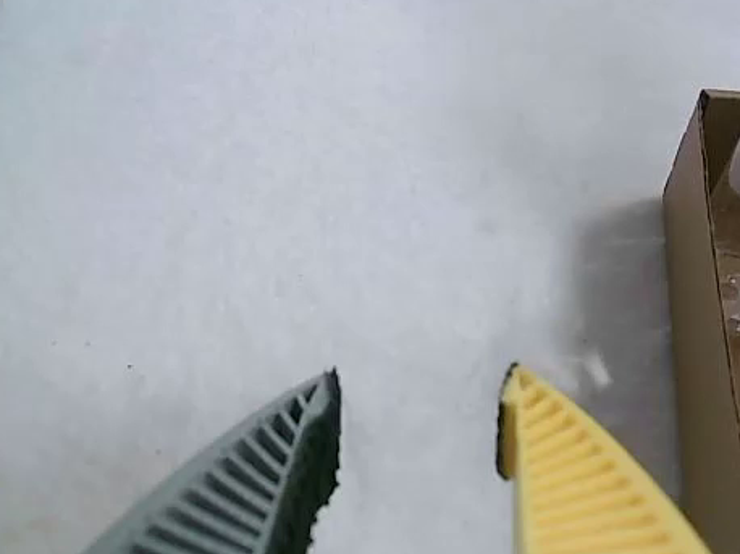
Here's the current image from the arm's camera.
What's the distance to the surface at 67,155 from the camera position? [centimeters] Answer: That's 30.6 centimeters.
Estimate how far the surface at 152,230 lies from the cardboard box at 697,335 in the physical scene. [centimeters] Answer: About 19.3 centimeters apart.
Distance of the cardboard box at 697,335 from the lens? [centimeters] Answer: Maybe 20.9 centimeters.
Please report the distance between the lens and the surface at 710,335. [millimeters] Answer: The depth is 196 millimeters.
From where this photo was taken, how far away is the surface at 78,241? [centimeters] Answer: 27.7 centimeters, roughly.
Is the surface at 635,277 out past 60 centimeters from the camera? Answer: no
